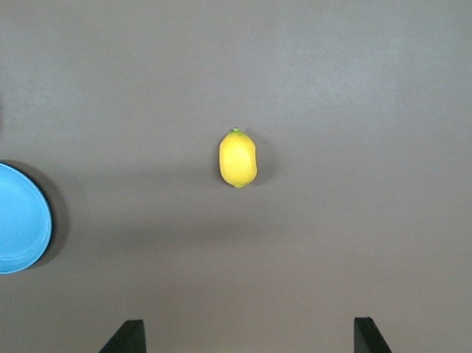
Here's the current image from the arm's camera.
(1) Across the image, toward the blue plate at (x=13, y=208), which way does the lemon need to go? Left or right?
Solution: left
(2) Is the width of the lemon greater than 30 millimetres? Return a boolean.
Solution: True
